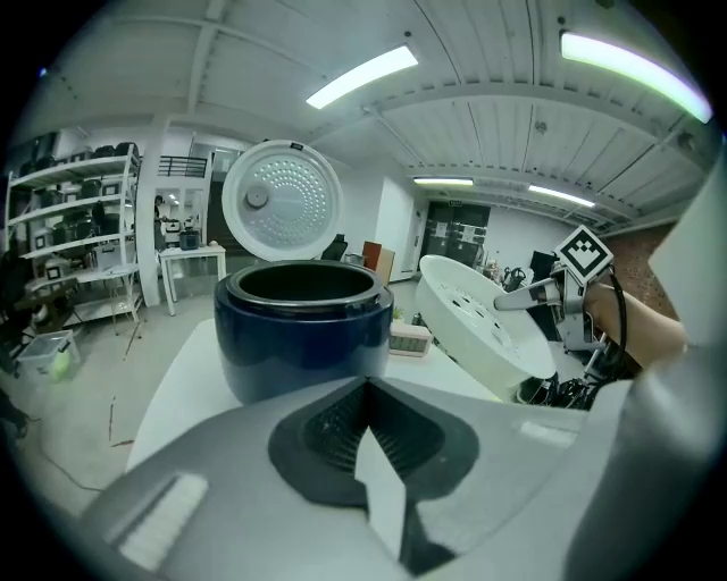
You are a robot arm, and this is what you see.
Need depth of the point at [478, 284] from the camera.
10.5 in
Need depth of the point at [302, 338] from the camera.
5.9 in
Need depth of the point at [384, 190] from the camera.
123.3 in
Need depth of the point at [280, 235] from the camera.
13.3 in
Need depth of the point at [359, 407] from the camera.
3.7 in
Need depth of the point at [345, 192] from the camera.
142.0 in
